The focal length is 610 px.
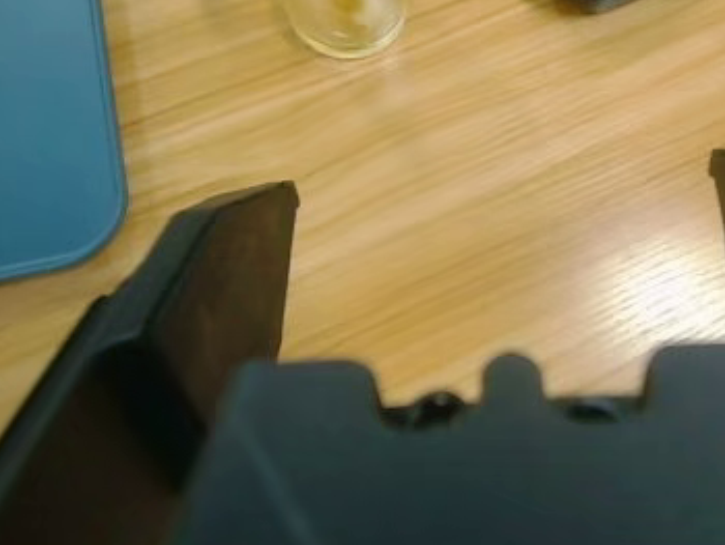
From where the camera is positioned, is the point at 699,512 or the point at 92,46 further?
the point at 92,46

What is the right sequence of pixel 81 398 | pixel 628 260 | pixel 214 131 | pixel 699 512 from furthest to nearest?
pixel 214 131
pixel 628 260
pixel 81 398
pixel 699 512

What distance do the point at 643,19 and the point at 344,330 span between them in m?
0.247

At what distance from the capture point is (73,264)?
33.2 cm

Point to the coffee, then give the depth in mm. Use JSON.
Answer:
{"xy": [346, 7], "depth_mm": 286}

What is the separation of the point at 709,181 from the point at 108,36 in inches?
13.24

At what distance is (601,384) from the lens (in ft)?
1.010

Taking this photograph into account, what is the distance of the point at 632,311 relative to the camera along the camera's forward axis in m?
0.311

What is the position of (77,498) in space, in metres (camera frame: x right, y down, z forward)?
(-0.030, 0.024, 0.077)

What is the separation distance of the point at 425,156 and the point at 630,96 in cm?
12.4

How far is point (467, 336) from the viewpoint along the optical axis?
12.48 inches

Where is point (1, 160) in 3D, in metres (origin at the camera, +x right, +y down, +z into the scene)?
(-0.177, -0.057, 0.346)

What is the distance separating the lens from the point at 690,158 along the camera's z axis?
317mm

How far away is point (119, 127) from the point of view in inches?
13.49

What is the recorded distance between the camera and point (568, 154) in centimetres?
32.4

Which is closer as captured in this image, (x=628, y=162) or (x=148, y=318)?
(x=148, y=318)

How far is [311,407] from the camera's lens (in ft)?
0.193

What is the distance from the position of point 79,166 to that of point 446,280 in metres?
0.193
